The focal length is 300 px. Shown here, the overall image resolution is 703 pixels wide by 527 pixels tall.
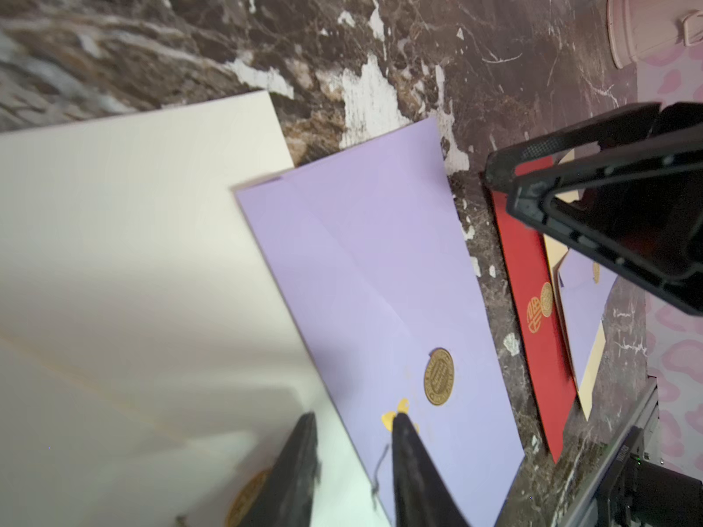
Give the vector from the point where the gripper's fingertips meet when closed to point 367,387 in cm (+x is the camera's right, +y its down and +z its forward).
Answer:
(0.5, -0.2, 2.6)

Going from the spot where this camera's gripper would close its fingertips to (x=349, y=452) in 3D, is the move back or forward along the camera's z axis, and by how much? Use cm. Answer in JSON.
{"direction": "forward", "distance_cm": 2.0}

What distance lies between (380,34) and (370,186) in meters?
0.07

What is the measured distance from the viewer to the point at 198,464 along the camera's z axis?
0.08 metres

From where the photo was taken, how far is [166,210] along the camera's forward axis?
80 mm

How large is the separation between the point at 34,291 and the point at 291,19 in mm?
107

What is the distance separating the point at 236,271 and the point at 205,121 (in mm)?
42

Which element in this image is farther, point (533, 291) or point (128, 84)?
point (533, 291)

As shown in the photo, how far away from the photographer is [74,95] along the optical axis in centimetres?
7.0

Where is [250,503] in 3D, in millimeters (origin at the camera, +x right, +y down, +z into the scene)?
(-31, 70, 92)

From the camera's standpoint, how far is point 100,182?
0.07 meters

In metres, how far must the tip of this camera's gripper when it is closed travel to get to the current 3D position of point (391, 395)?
0.04

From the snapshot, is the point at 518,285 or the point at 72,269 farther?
the point at 518,285

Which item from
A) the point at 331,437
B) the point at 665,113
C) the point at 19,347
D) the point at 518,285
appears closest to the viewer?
the point at 19,347

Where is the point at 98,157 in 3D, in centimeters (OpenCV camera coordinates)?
(-6.1, -2.4, 7.2)

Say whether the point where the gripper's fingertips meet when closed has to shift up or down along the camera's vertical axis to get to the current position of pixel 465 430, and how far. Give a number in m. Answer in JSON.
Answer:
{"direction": "down", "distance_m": 0.037}

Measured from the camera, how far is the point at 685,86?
52.0 centimetres

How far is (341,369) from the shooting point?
11.3cm

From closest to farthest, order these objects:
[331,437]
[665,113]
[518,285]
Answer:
[331,437], [665,113], [518,285]

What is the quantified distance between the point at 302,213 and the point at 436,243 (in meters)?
0.08

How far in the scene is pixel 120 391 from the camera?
74 mm

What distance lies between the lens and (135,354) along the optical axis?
7.5 centimetres

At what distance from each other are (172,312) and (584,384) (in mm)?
360

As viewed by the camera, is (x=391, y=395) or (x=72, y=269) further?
(x=391, y=395)

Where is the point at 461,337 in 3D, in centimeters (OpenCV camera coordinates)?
(6.1, 3.8, 16.3)

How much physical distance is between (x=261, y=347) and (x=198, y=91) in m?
0.07

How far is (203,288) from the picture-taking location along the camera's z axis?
85mm
